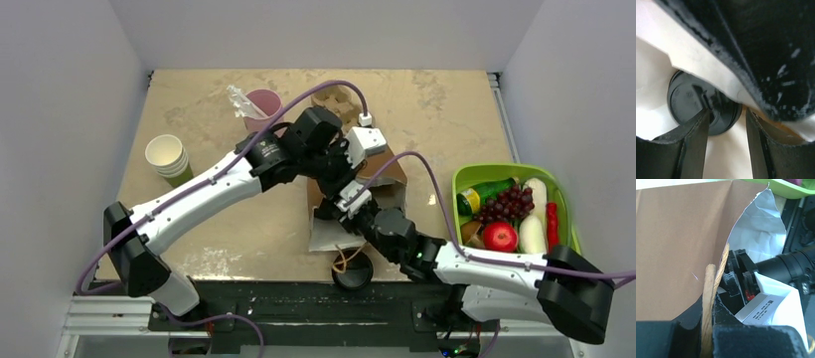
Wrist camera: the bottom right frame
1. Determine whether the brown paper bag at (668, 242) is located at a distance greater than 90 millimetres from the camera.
Yes.
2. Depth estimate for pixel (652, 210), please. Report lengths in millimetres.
213 millimetres.
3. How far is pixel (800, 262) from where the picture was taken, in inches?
6.5 inches.
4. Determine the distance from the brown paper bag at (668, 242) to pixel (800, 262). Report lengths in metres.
0.160 metres.
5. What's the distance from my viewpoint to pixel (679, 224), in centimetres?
17.8 centimetres.
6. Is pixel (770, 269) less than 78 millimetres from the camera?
No.
